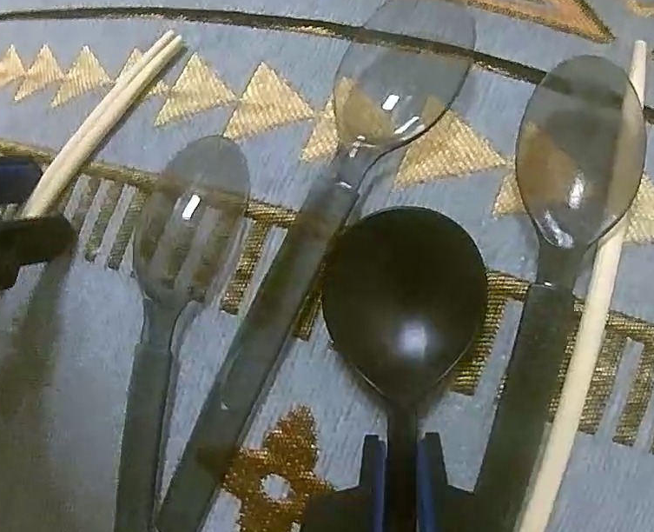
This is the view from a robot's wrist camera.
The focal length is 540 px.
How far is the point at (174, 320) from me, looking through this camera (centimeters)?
14.6

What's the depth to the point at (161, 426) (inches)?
5.5

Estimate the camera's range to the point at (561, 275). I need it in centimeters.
12.2

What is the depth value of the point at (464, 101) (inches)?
5.5

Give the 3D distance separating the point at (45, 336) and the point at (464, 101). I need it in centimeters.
14.7

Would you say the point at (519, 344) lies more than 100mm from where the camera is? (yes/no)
Yes

